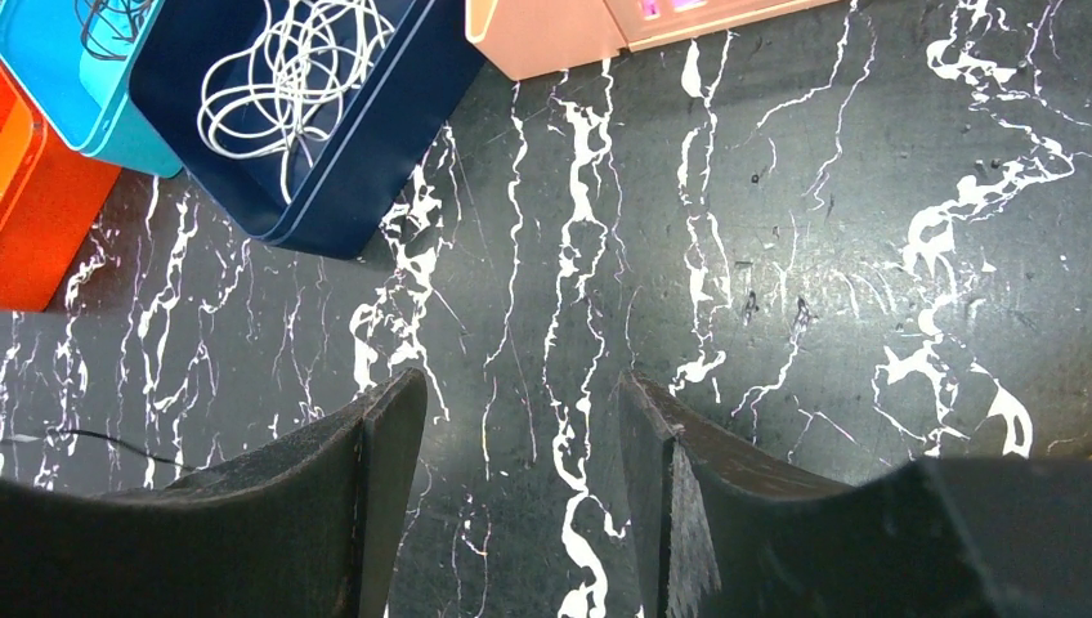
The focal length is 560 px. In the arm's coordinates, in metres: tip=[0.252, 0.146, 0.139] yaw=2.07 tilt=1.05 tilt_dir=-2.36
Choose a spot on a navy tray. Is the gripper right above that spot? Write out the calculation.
Navy tray: at (407, 97)
Going straight down, the gripper lands at: (645, 377)
Error right in the picture ≈ -0.110 m
Error up in the picture ≈ 0.145 m
Picture right, in the arm's axes = (cos(yaw), sin(yaw)) = (cos(2.07), sin(2.07)) = (-0.479, 0.878)
Picture up, in the arm's axes = (-sin(yaw), cos(yaw)) = (-0.878, -0.479)
Move = error right · picture right + error up · picture up = -0.110 · (-0.479, 0.878) + 0.145 · (-0.878, -0.479) = (-0.075, -0.166) m
Target = tip + move = (0.252, 0.146) + (-0.075, -0.166) = (0.177, -0.020) m
Length of the move = √((-0.075)² + (-0.166)²) = 0.182 m
Lined up (within 0.02 m)? 0.182 ≥ 0.02, so no
